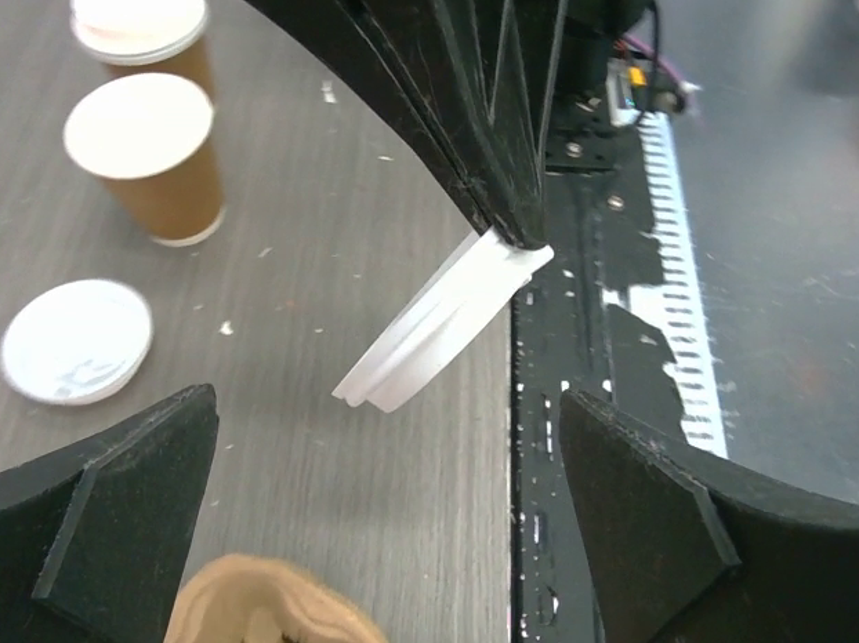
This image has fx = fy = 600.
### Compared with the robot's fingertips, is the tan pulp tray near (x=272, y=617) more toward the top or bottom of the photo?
bottom

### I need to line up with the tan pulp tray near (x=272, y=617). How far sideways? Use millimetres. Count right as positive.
-56

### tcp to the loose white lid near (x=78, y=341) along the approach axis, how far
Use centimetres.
16.4

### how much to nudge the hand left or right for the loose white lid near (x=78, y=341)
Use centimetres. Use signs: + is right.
-20.8

